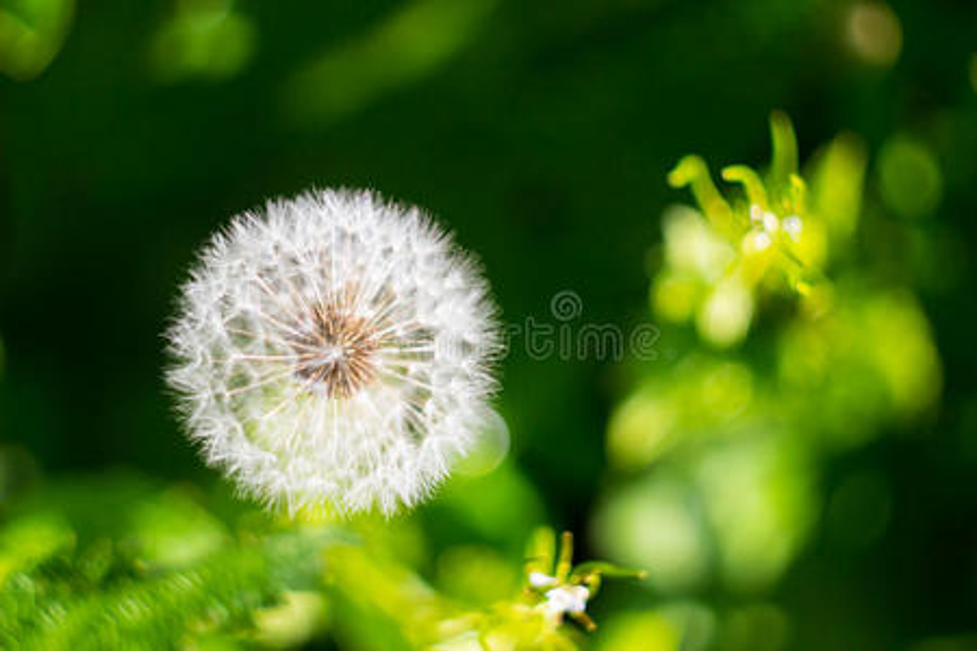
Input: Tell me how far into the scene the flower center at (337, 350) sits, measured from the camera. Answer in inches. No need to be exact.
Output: around 8 in
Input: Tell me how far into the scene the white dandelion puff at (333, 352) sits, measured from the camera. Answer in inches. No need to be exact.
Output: around 8 in
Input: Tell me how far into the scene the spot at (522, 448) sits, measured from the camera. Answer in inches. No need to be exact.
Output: around 10 in
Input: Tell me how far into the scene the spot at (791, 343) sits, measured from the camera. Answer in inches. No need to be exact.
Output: around 10 in
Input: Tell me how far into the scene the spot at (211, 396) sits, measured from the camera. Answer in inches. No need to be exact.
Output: around 8 in
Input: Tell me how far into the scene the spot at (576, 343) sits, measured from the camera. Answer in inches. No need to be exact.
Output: around 10 in
